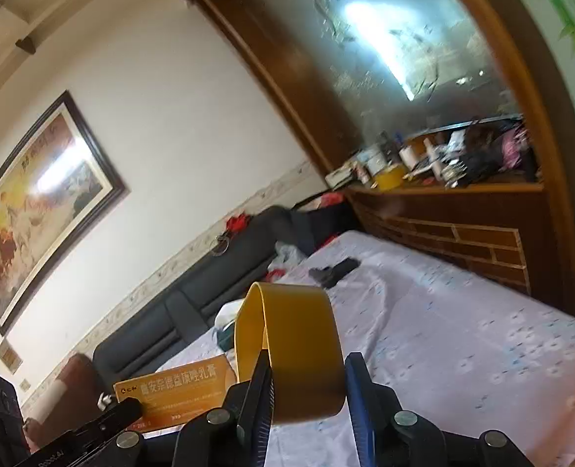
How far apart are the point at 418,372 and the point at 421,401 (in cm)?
5.5

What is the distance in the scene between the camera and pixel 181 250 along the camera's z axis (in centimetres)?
200.1

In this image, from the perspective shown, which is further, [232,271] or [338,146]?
[232,271]

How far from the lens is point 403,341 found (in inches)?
17.33

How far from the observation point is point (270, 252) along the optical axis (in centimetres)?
181.9

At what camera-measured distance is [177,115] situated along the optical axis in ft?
6.137

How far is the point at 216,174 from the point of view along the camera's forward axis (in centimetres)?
197.5

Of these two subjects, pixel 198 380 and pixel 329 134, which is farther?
pixel 329 134

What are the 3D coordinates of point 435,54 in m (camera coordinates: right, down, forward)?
(0.359, -0.475, 0.609)

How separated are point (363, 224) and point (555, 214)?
1.226 m

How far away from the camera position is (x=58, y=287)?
184.8 centimetres

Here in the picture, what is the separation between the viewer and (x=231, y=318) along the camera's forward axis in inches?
31.37

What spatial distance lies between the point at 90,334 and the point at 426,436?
256.5 centimetres

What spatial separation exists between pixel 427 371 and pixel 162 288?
77.48 inches

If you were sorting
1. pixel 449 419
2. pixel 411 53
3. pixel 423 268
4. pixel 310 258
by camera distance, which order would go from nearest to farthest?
pixel 449 419 → pixel 423 268 → pixel 411 53 → pixel 310 258

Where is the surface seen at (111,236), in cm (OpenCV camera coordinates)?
(-124.8, -2.0, 189.7)

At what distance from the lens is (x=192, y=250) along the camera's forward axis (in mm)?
2004

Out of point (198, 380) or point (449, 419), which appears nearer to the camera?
point (198, 380)

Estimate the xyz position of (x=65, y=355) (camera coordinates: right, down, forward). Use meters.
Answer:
(-1.926, 0.933, 1.915)

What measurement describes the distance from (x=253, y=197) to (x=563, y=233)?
1810 mm

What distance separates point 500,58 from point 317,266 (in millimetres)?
757

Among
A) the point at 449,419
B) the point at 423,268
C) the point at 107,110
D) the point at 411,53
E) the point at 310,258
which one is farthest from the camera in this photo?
the point at 107,110

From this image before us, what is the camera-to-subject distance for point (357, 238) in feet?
3.091
